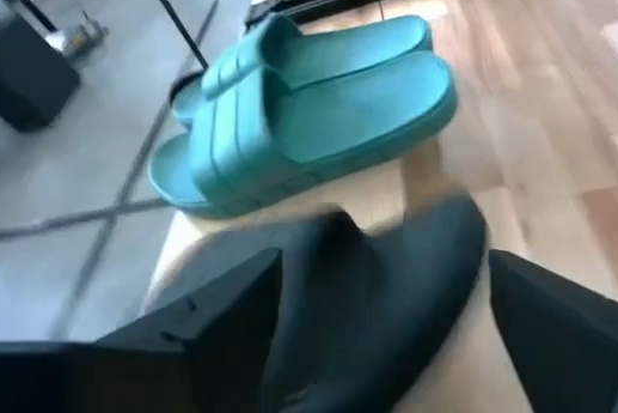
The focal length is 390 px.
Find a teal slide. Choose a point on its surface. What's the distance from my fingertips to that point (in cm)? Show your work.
Where the fingertips would meet: at (393, 268), depth ≈ 11.0 cm
Teal slide: at (268, 131), depth ≈ 26.6 cm
Forward = object depth − fingertip depth = 26.6 − 11.0 = 15.6 cm
Right of the fingertips ≈ -7.1 cm
Down from the fingertips ≈ -6.7 cm
Total distance = √(forward² + right² + down²) = √(15.6² + (-7.1)² + (-6.7)²) = 18.4 cm
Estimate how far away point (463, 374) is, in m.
0.217
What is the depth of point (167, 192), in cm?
31.0
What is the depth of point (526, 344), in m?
0.086
